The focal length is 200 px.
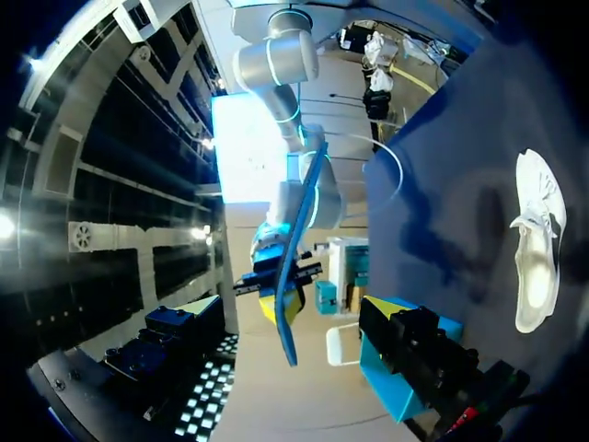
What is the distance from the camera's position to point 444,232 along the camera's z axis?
1.385 feet

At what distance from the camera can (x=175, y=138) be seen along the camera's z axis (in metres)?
4.411

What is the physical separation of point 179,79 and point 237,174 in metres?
5.155

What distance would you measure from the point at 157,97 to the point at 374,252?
5.700 metres

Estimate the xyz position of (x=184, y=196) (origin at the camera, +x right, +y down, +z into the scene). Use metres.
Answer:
(-3.224, -0.871, 5.152)

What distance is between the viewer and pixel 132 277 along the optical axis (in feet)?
10.512

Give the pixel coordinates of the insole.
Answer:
(284, 273)

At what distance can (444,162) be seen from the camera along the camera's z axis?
15.61 inches

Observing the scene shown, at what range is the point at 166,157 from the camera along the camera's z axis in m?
4.199

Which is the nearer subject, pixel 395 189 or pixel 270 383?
pixel 395 189

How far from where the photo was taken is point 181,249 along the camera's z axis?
16.710 feet

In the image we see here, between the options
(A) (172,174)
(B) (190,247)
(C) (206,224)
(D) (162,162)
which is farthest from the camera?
(C) (206,224)

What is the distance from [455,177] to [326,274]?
6.495 feet

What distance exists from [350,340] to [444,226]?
262.3 cm

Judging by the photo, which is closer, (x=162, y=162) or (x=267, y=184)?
(x=267, y=184)

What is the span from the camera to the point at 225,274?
6593 millimetres

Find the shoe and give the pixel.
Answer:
(536,242)

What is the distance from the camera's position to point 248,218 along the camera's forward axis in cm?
222.1

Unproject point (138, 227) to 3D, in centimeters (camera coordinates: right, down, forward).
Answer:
(-354.7, 5.0, 346.6)
